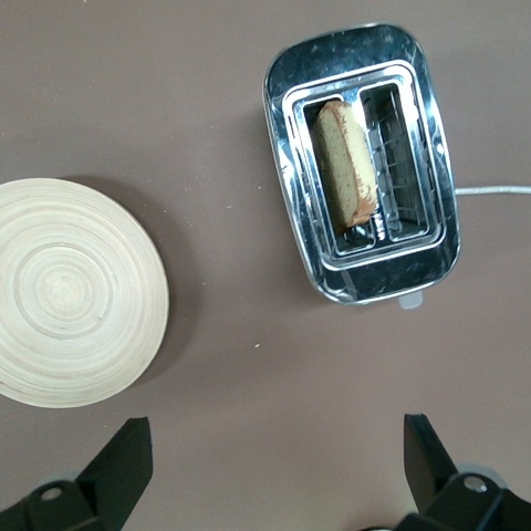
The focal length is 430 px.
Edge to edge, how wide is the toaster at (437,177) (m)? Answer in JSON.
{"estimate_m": 0.156}
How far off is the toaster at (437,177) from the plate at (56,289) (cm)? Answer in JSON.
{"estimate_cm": 49.4}
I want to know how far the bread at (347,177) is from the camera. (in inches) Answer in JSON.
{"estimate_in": 14.7}
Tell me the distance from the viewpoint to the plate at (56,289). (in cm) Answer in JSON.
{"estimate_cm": 56.2}
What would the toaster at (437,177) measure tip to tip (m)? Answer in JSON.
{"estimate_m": 0.246}
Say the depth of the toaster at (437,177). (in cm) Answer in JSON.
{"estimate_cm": 39.5}
